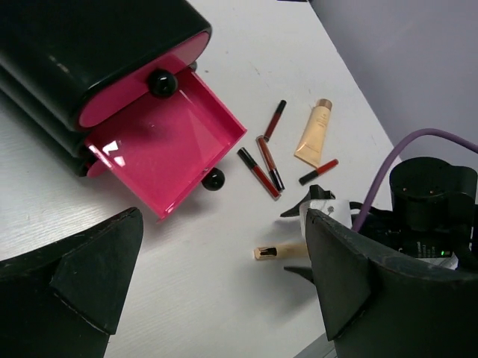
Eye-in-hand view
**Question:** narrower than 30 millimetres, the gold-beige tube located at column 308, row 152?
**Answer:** No

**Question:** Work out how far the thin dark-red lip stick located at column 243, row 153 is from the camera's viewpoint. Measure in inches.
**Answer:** Approximately 19 inches

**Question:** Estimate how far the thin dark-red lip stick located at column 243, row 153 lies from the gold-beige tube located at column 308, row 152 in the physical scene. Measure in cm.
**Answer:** Approximately 14 centimetres

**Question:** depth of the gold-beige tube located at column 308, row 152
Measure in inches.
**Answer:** Approximately 22 inches

